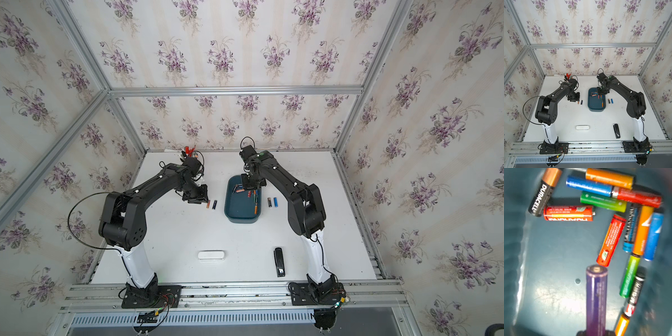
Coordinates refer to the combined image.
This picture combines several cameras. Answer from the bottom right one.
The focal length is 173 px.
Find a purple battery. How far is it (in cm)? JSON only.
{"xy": [597, 300], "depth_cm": 8.4}
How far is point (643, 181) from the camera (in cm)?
15.1
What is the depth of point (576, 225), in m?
0.17
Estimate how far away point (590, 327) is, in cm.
8.9
